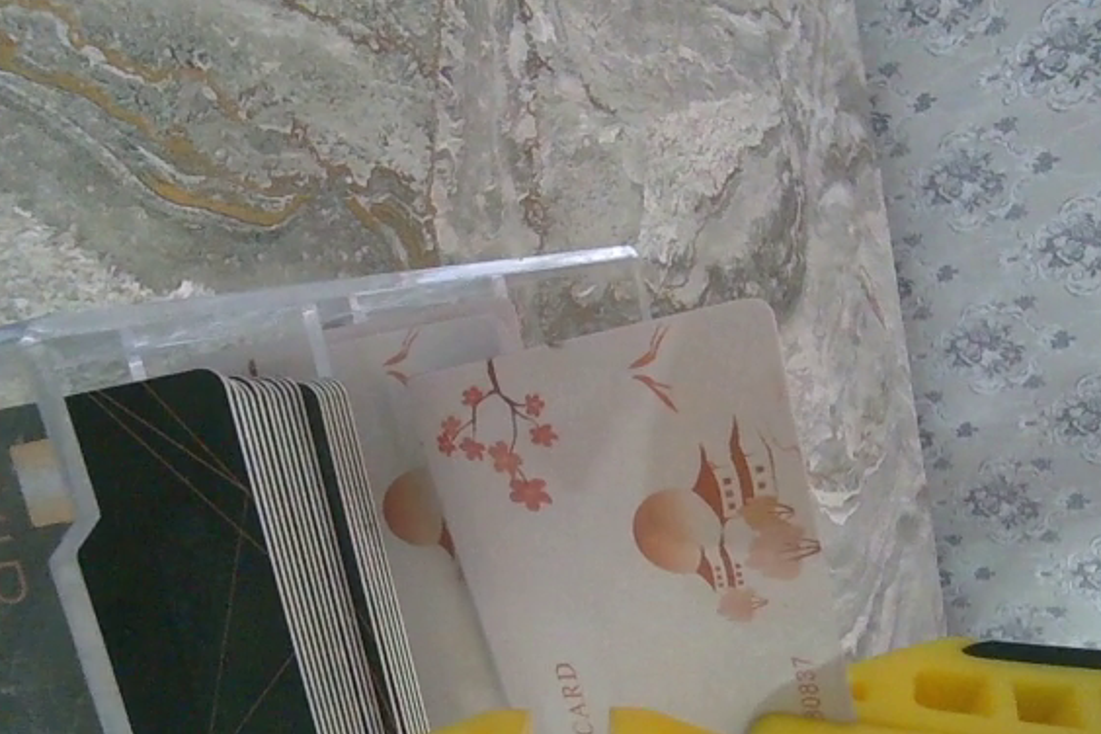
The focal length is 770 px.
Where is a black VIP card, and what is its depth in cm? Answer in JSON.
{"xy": [172, 559], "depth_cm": 9.9}
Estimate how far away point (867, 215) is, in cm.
45.2
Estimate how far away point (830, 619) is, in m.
0.106
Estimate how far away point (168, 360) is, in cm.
14.1
